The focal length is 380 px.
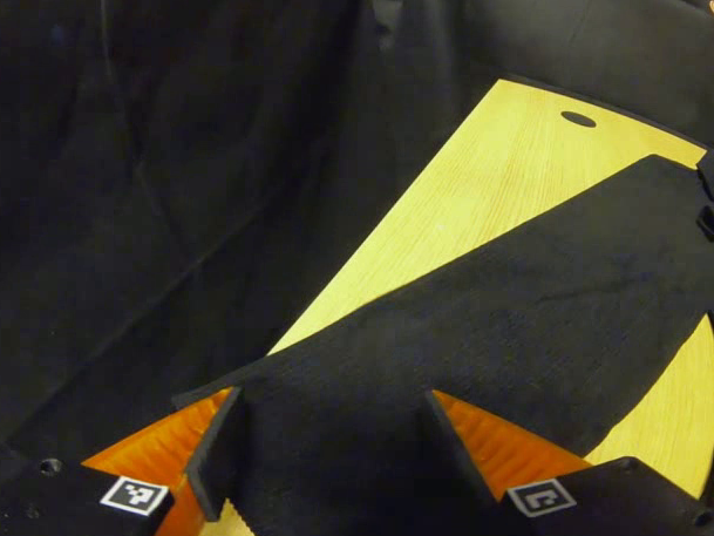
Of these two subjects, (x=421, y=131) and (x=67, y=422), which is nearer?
(x=67, y=422)

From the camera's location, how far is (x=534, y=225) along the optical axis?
0.710 feet

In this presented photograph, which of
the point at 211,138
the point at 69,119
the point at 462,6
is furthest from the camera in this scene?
the point at 462,6

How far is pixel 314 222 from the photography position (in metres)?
0.617

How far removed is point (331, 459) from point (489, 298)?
0.366ft

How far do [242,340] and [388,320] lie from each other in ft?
0.961

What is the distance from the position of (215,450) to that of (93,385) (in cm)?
22.5

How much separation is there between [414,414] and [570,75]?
79.1 centimetres

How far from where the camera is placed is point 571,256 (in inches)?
7.77

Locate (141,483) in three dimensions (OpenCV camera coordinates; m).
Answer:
(-0.051, 0.061, 0.064)

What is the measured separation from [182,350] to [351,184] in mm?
537

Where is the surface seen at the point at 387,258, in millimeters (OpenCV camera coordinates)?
(17, -6, 201)

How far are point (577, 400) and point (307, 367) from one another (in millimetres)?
120

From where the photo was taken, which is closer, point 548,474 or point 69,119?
point 548,474

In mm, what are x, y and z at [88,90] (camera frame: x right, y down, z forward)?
(-185, -137, 178)

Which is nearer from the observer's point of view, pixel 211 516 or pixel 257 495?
pixel 211 516

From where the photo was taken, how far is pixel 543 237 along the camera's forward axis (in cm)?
20.9

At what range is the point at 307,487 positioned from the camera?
0.111m

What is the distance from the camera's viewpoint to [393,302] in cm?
17.4

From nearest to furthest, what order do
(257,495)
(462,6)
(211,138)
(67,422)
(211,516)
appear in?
(211,516) < (257,495) < (67,422) < (211,138) < (462,6)

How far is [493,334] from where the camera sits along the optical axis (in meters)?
0.160

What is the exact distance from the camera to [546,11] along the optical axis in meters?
0.500

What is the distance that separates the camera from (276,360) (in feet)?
0.491
